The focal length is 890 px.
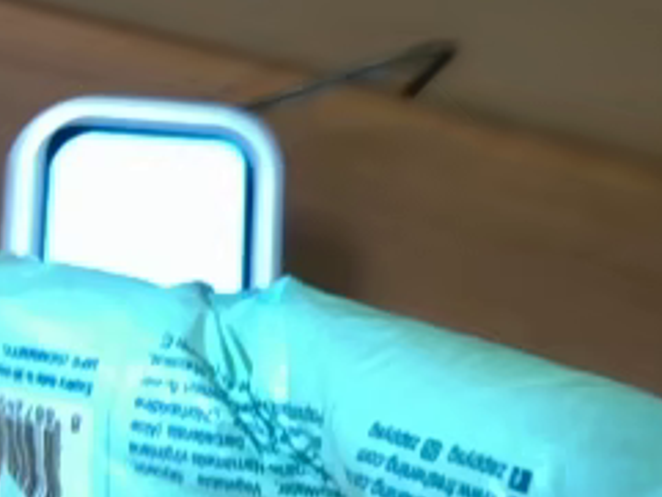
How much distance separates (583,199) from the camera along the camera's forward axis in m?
0.445

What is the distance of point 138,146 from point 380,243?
0.441 ft

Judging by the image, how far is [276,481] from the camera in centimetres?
10.0

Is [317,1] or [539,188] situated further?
[539,188]

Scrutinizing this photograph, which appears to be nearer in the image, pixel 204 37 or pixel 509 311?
pixel 509 311

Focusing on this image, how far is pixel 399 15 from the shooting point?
399 millimetres

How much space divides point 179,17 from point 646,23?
0.218m

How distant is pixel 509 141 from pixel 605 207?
2.38 inches

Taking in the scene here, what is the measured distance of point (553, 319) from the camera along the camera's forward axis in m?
0.419

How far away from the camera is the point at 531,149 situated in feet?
1.481

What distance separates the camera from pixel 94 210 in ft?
1.065

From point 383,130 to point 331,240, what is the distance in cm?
6.6

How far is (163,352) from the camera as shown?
4.18 inches

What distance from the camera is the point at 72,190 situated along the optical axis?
32.4 cm

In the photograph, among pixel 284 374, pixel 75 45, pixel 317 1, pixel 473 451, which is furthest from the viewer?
pixel 75 45

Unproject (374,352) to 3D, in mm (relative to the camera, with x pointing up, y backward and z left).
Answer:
(-11, -93, -5)

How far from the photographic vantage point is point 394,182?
0.433m

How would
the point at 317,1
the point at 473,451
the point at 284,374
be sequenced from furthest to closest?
the point at 317,1 → the point at 284,374 → the point at 473,451

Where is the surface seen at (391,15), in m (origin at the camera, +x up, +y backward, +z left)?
(0.106, -0.400, -0.028)

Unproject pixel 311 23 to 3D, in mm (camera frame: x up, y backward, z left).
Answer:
(105, -419, 7)

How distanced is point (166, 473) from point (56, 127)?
9.54 inches

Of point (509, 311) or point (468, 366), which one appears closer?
point (468, 366)

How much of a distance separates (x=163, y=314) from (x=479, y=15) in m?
0.311
